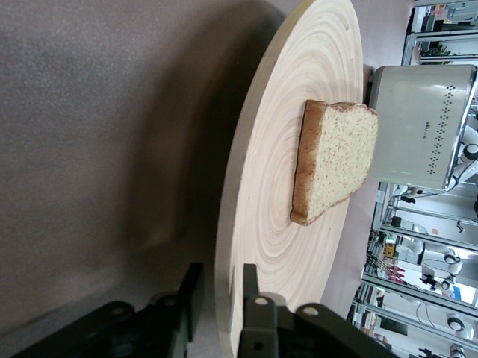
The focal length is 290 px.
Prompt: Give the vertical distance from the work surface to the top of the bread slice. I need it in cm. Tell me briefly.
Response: Its top is 6.1 cm up.

